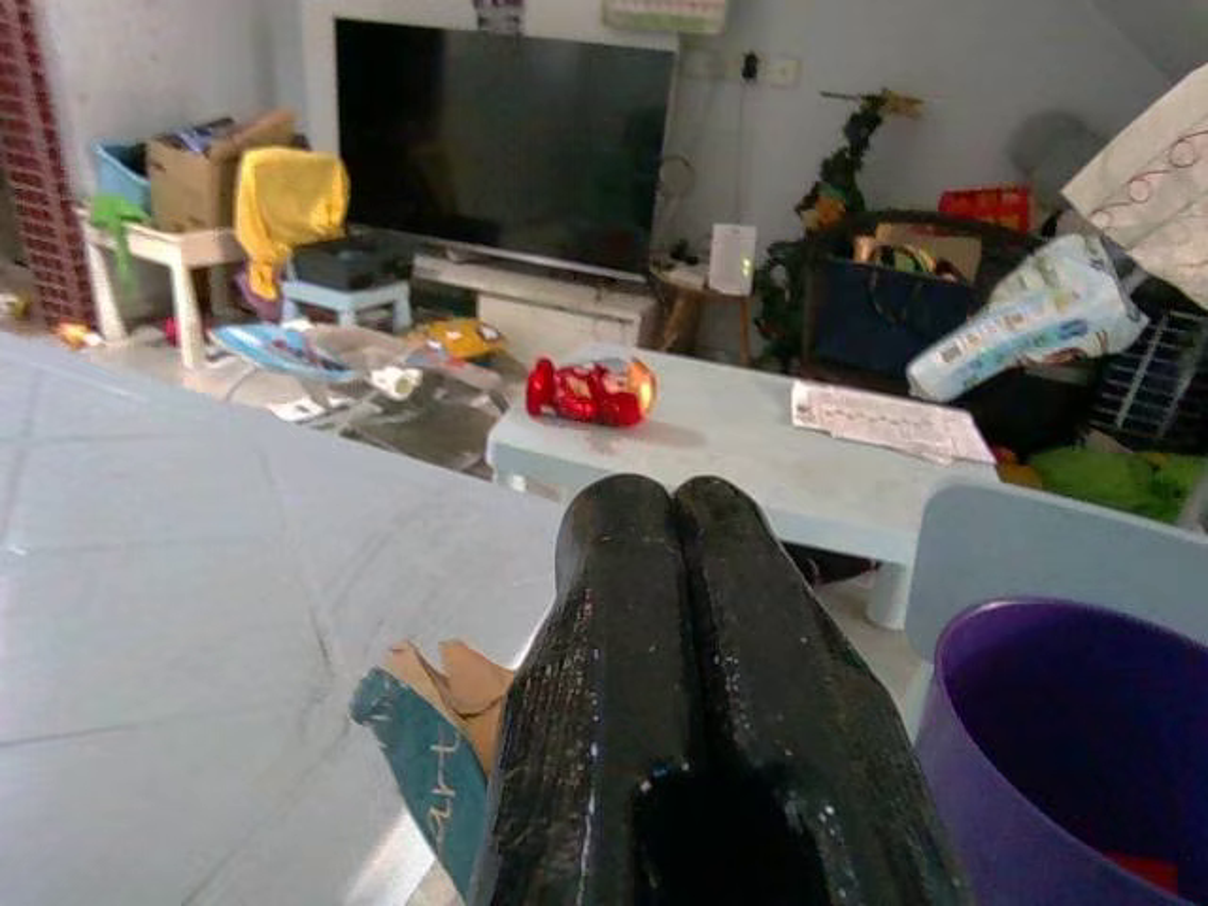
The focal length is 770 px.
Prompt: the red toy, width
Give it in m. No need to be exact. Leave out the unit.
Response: 0.08

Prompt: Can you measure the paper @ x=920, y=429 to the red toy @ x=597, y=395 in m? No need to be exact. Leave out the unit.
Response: 0.53

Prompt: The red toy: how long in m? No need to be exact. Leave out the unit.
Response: 0.18

